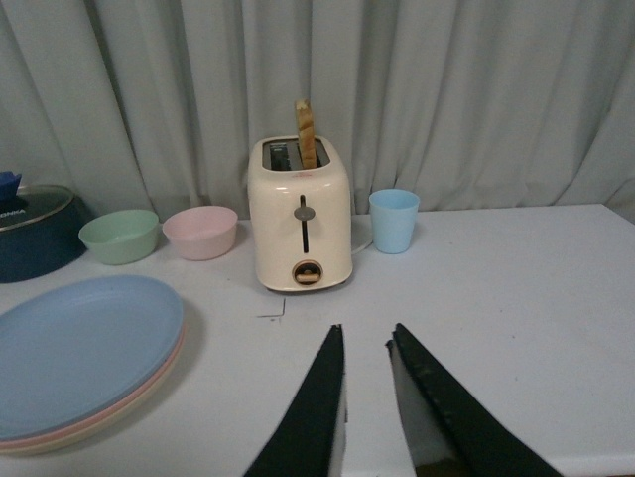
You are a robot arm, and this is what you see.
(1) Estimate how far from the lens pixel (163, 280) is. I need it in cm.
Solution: 59.0 cm or so.
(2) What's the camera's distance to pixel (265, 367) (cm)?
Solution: Pixel (265, 367) sits about 43.3 cm away.
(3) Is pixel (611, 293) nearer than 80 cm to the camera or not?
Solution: yes
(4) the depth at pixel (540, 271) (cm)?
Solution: Its depth is about 58.3 cm.
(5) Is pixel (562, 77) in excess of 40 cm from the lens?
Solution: yes
